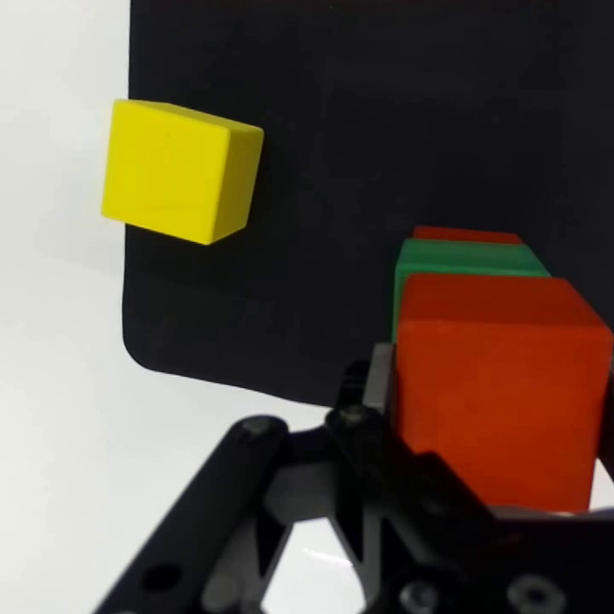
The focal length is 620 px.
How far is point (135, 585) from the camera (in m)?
0.083
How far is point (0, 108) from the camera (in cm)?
30.9
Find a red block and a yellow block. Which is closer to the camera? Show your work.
Red block: pixel (505, 339), depth ~ 14.9 cm
Yellow block: pixel (182, 152), depth ~ 25.0 cm
Comparison: 14.9 < 25.0
Answer: red block
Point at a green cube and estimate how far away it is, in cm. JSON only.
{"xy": [429, 257], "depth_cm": 22.0}
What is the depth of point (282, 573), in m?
0.375
